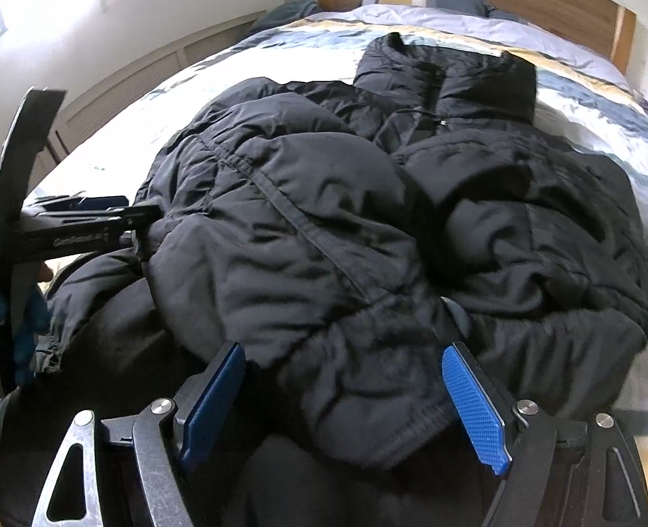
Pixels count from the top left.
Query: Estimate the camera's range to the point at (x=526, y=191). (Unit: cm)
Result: 14.7 cm
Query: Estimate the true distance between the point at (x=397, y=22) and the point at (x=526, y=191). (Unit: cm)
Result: 126.0 cm
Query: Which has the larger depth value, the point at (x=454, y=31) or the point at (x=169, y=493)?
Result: The point at (x=454, y=31)
